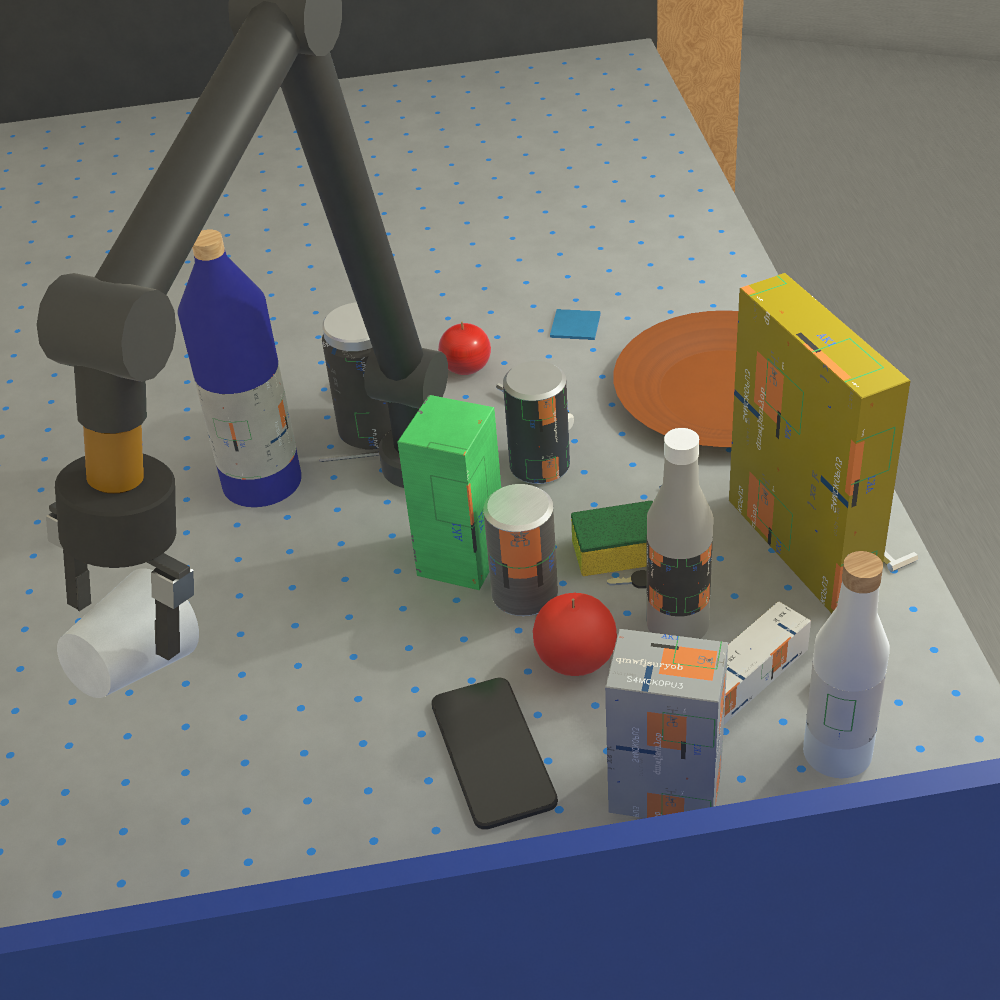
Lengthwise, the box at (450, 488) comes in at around 19 cm.
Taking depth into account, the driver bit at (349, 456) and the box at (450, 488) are 28 cm apart.
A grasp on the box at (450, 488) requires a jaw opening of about 10 cm.
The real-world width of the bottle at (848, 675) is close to 6 cm.
